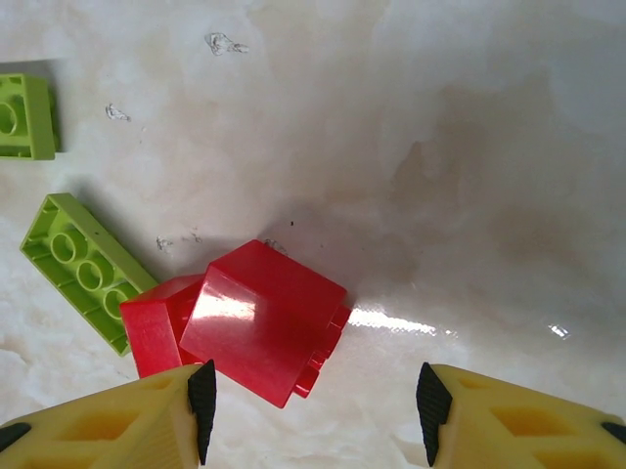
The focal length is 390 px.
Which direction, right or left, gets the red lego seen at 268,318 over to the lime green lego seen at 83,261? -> left
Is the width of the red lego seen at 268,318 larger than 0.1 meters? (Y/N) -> N
